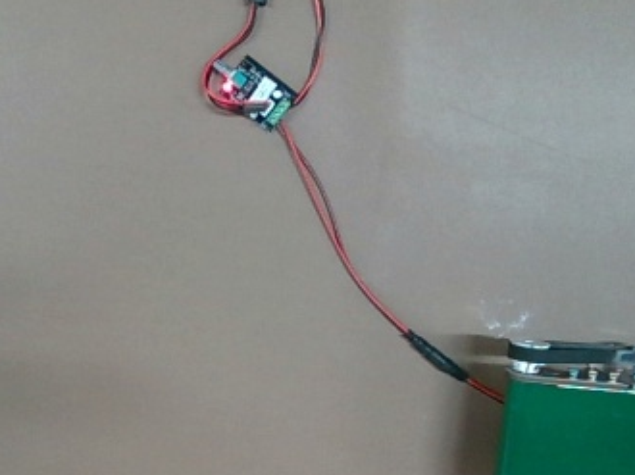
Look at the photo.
**Question:** How far does the small circuit board located at <264, 99> extend at its longest (mm)?
**Answer:** 50 millimetres

**Question:** Before the grasp: does the small circuit board located at <264, 99> fit within a 80 millimetres grip aperture? Return a boolean.
**Answer:** True

